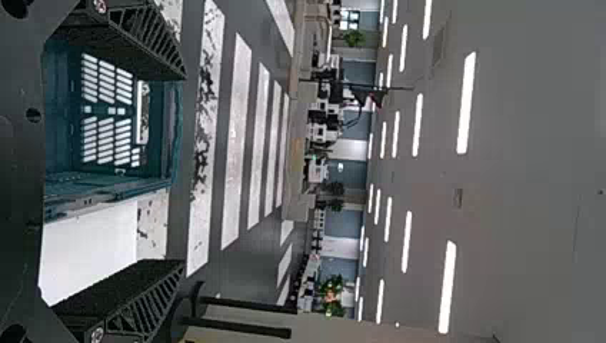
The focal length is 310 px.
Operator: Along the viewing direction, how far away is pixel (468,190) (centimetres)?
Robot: About 367.3 centimetres.
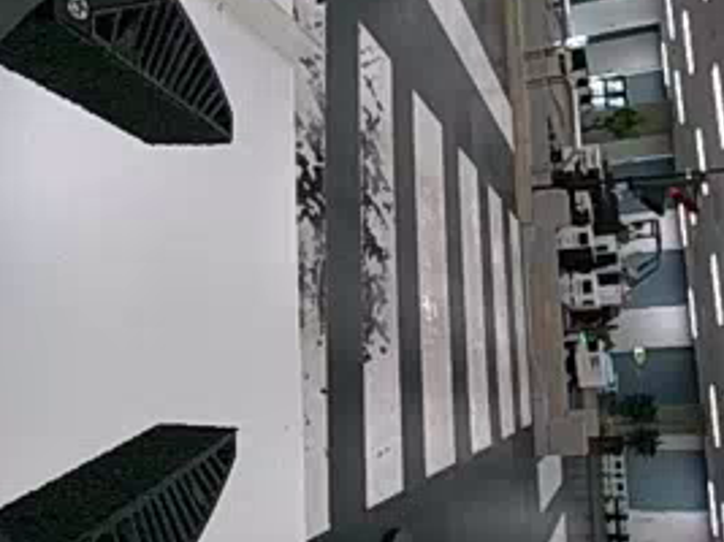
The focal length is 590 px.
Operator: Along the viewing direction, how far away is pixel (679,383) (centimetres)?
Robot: About 1243.7 centimetres.
